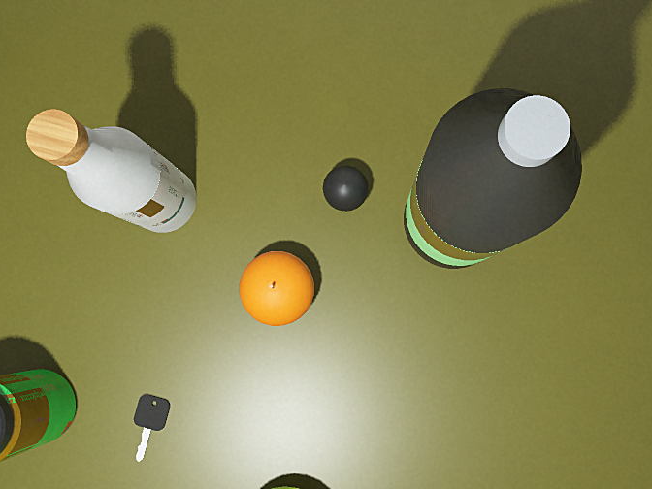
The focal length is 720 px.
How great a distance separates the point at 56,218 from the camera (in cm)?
65.3

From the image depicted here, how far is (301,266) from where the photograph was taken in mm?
593

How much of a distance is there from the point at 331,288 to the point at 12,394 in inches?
10.42

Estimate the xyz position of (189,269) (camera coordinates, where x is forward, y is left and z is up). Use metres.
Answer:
(0.642, 0.121, -0.022)

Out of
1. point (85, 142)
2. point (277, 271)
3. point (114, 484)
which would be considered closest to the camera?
point (85, 142)

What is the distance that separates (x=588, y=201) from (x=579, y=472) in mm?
234

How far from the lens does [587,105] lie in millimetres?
638

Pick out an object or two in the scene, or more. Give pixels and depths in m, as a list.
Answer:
- key [149,418]: 0.627 m
- ball [345,188]: 0.602 m
- bottle [492,178]: 0.360 m

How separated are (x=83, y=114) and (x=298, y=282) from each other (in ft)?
0.85

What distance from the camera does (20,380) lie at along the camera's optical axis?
565 mm

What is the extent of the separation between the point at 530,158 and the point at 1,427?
0.41m

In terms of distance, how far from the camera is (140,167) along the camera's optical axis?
49.9 cm

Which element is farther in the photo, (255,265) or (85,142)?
(255,265)

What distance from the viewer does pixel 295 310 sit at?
58.6cm

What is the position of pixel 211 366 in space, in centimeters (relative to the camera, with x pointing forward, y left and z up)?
(63.2, 10.0, -10.7)

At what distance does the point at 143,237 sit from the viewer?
64.7 cm

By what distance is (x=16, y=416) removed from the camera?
0.53m

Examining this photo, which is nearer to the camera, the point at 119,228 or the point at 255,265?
the point at 255,265
